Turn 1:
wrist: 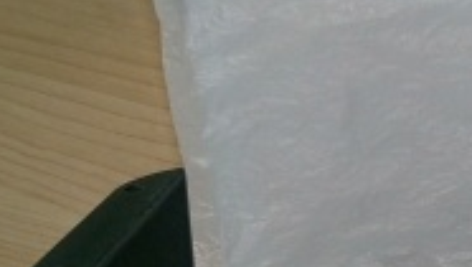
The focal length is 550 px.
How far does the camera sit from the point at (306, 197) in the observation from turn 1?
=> 18 centimeters
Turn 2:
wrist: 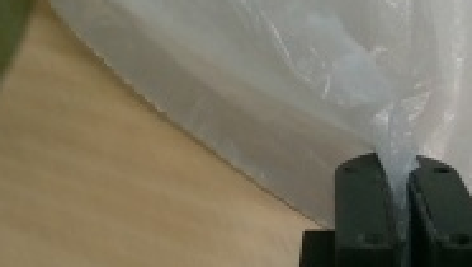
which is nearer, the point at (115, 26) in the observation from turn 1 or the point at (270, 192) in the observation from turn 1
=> the point at (270, 192) in the observation from turn 1
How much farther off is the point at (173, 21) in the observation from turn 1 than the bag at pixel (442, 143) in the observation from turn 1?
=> 9 centimeters
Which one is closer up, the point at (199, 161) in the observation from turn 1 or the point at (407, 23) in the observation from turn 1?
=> the point at (199, 161) in the observation from turn 1
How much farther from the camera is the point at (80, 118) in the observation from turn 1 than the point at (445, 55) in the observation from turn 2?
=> 12 centimeters
